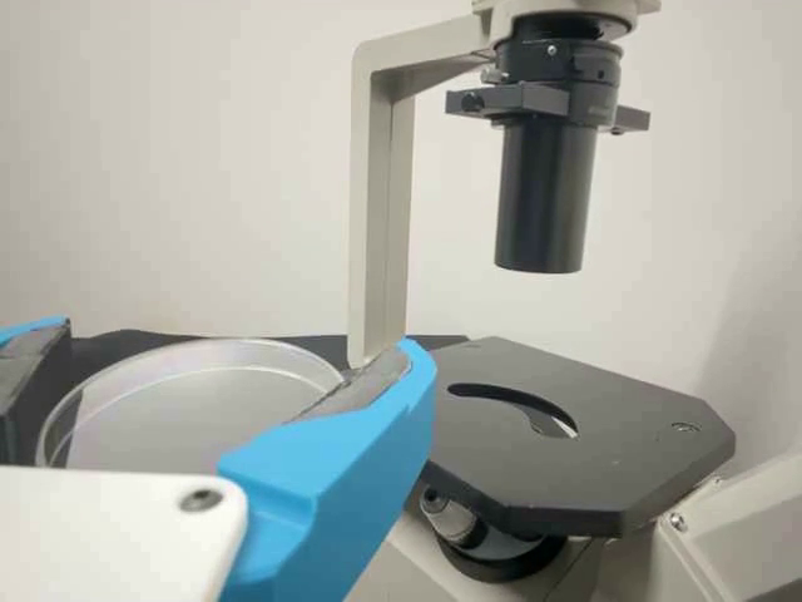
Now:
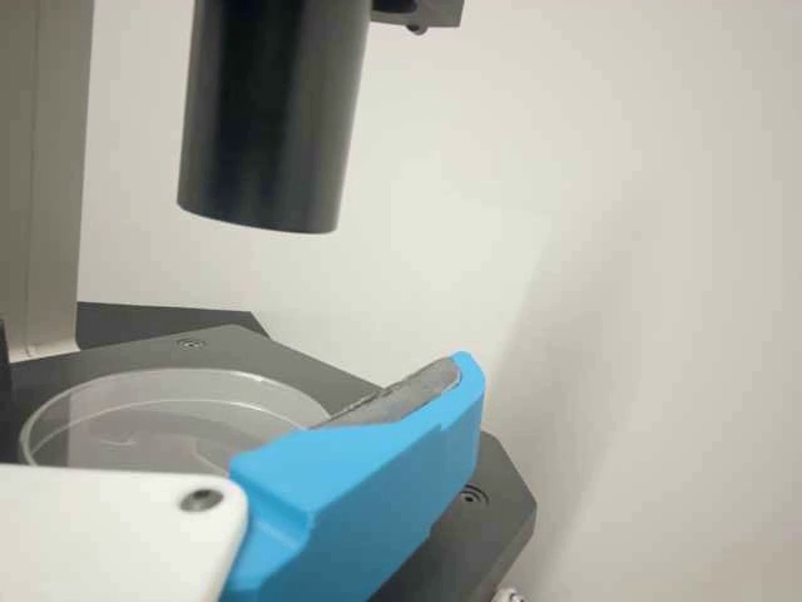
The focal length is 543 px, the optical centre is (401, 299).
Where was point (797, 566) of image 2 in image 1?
out of view
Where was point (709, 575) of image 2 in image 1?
out of view
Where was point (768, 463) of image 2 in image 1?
out of view
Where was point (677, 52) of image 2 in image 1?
out of view
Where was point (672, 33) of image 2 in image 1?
out of view
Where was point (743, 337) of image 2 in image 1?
out of view
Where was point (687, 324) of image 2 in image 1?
out of view
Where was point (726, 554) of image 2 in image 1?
out of view
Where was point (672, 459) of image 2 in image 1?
out of view
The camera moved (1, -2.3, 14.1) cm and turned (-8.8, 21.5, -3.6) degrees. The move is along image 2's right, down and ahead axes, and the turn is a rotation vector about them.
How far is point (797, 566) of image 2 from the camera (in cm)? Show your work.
Same point in image 1: out of view, so can't triangulate
Estimated depth ≈ 37.6 cm
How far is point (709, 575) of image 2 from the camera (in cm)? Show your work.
Same point in image 1: out of view, so can't triangulate
Estimated depth ≈ 40.3 cm
